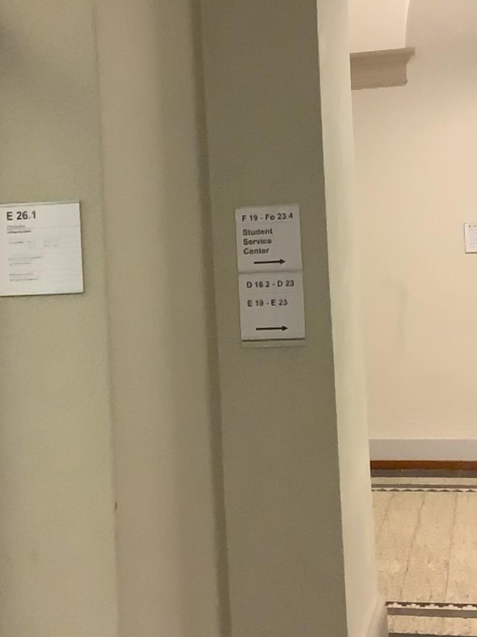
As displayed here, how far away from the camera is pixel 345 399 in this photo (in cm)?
332

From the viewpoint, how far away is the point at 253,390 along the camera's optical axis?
3253 mm

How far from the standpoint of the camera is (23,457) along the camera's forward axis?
7.90 feet

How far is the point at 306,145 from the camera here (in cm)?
319

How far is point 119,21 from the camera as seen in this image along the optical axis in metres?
2.48

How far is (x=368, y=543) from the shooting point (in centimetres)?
335

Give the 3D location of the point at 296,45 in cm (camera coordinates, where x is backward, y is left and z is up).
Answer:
(-314, -18, 86)

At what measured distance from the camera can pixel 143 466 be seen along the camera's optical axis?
2.56 m

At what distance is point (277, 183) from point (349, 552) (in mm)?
1181

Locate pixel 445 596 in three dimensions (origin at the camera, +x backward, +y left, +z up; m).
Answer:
(-4.65, -0.92, -1.23)

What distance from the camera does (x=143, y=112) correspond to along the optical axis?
261 centimetres

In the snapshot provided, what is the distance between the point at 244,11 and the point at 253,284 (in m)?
0.87

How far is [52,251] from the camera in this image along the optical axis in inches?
92.5

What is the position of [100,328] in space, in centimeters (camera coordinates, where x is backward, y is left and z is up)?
(-239, 32, -2)
